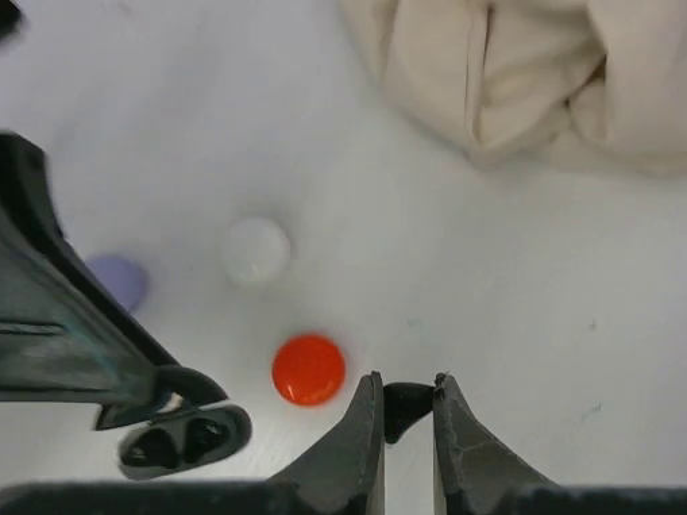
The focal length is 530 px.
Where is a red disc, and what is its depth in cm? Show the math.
Position in the image: (309, 361)
Endpoints: (283, 396), (334, 345)
Size in the image = sqrt((334 - 283)^2 + (396 - 345)^2) = 72 px
Actual size: about 4.6 cm
Depth = focal length * actual size / size in the image = 530 * 4.6 / 72 = 33.9 cm
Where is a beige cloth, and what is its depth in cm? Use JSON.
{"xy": [660, 87], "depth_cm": 28.9}
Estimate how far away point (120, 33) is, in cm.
41.7
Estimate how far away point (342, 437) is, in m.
0.099
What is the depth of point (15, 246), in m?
0.167
